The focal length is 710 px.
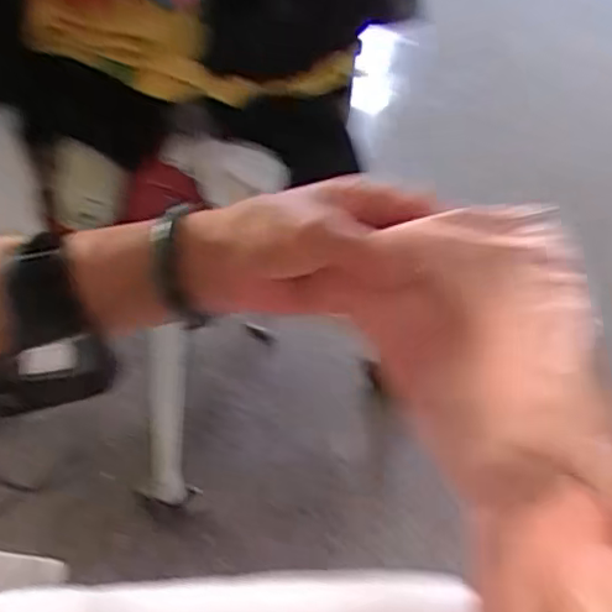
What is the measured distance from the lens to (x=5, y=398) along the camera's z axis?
0.371 metres

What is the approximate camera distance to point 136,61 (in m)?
0.721

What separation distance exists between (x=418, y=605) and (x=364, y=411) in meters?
0.642

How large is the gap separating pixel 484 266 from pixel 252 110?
428mm

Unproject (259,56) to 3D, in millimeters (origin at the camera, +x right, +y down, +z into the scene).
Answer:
(-63, -335, 945)

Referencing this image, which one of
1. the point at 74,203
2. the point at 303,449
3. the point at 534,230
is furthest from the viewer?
the point at 303,449

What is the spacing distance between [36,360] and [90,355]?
0.030m

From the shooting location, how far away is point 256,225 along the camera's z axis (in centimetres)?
37.2

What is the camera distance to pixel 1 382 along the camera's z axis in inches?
14.56

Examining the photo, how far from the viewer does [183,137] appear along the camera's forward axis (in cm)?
71.4

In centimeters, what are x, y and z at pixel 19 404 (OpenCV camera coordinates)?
(-15.3, 5.3, 37.2)

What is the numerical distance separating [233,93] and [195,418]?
1.849ft

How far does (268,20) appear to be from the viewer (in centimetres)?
87.0

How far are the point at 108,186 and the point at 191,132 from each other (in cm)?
11.4

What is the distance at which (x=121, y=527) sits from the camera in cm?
99.3

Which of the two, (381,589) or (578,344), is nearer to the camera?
(578,344)

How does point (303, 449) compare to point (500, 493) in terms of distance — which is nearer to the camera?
point (500, 493)

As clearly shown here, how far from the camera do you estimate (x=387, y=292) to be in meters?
0.357

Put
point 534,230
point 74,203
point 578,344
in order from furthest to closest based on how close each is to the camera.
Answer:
point 74,203
point 534,230
point 578,344

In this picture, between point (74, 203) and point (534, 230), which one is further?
point (74, 203)

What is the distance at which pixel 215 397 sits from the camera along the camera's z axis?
1.164 m

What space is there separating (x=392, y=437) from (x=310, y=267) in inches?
27.68

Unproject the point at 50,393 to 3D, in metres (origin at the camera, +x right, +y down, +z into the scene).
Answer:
(-0.135, 0.046, 0.368)
